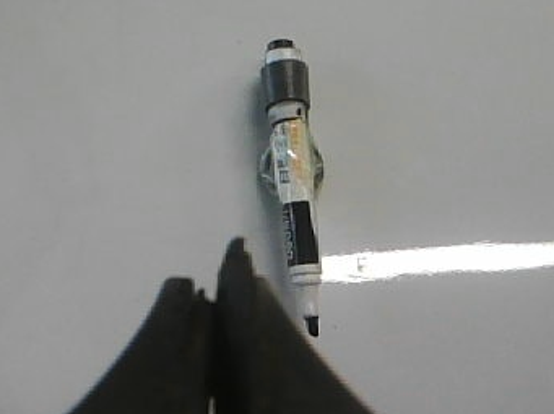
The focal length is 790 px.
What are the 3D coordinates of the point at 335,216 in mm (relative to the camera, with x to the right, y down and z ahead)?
(28, 4, 384)

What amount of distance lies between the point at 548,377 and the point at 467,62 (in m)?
0.152

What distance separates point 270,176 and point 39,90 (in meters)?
0.122

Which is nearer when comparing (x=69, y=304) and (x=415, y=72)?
(x=69, y=304)

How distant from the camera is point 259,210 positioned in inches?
15.11

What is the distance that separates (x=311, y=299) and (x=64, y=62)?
16.8cm

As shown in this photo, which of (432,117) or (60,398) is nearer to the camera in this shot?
(60,398)

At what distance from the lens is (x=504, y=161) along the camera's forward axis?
0.391 m

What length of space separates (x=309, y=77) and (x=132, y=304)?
140mm

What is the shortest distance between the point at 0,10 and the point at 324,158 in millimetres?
178

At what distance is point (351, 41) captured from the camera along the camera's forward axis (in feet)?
1.306

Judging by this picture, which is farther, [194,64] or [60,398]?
[194,64]

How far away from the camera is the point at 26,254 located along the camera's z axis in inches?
14.72

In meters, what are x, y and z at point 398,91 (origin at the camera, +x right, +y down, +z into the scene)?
(0.060, -0.057, 0.395)

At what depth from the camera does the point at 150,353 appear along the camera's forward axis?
0.321 feet

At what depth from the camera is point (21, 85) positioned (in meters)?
0.384

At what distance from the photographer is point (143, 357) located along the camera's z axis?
97 mm

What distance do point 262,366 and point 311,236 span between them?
0.863 ft

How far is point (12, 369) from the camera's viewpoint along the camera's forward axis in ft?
1.201

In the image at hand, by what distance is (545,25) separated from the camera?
1.323 ft

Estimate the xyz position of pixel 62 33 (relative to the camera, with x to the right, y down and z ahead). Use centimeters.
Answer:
(-10.8, -8.7, 38.9)
